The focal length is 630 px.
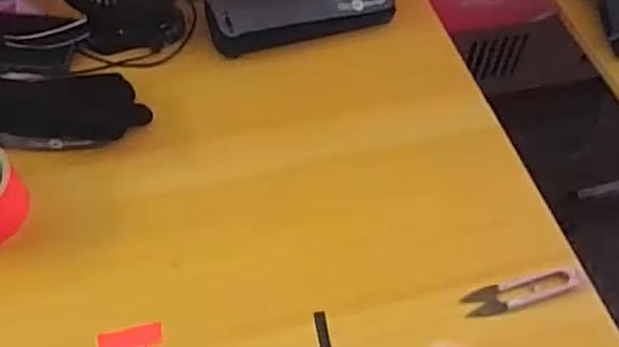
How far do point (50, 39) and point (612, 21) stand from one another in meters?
0.63

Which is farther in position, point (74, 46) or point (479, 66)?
point (479, 66)

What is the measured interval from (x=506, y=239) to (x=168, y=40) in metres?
0.41

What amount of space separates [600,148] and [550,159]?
0.324ft

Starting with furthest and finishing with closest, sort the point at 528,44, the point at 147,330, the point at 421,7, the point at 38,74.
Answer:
the point at 528,44 > the point at 421,7 > the point at 38,74 > the point at 147,330

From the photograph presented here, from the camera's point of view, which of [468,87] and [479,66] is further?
[479,66]

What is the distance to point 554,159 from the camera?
4.175 ft

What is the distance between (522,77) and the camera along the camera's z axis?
1258mm

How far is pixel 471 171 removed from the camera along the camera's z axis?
65.5cm

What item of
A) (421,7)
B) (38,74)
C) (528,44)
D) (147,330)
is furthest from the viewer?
(528,44)

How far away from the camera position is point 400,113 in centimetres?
68.4

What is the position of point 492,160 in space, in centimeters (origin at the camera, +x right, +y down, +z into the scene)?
(18.8, -1.4, 64.9)

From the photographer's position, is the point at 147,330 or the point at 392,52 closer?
the point at 147,330

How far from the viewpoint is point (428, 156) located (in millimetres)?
673

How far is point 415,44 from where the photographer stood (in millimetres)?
694

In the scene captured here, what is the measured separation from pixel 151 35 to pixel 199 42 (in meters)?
0.05

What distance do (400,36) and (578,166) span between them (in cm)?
71.1

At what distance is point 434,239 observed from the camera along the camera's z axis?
0.65 m

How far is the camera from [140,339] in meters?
0.50

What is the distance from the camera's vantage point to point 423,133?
26.60 inches

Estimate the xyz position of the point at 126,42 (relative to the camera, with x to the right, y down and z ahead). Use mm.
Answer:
(-200, -143, 683)

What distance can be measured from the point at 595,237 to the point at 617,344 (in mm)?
724

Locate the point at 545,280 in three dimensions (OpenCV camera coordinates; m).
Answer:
(0.199, 0.090, 0.536)
